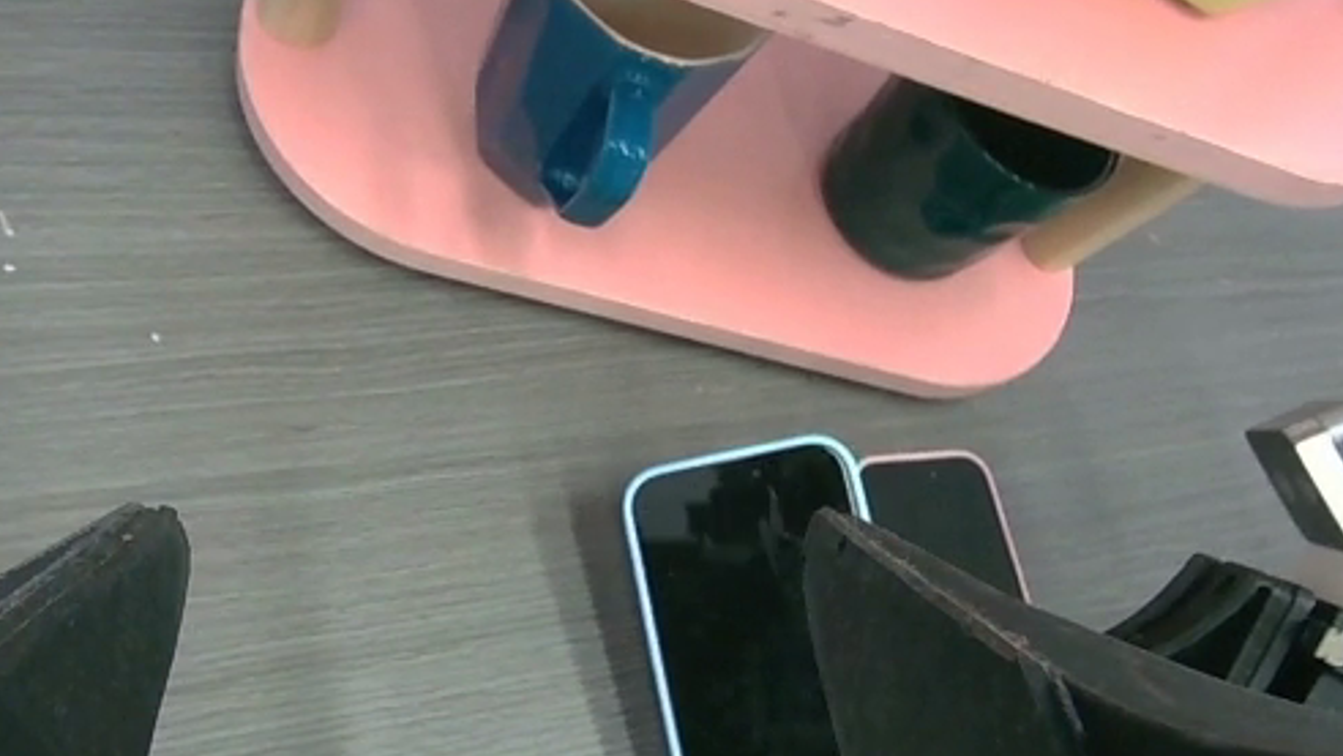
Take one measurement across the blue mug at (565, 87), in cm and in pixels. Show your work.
Real span ≈ 7.5 cm
Edge pixels: (484, 56), (680, 132)
Span in pixels = √((680 − 484)² + (132 − 56)²) = 210 px
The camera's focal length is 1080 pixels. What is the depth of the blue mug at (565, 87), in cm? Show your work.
Distance from the camera = focal length × real span ÷ span in pixels = 1080 × 7.5 ÷ 210 = 38.6 cm
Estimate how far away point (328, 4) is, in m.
0.40
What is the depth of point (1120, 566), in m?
0.49
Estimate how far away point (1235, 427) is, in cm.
54.6
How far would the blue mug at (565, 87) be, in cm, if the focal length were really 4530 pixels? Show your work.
Distance from the camera = focal length × real span ÷ span in pixels = 4530 × 7.5 ÷ 210 = 161.8 cm
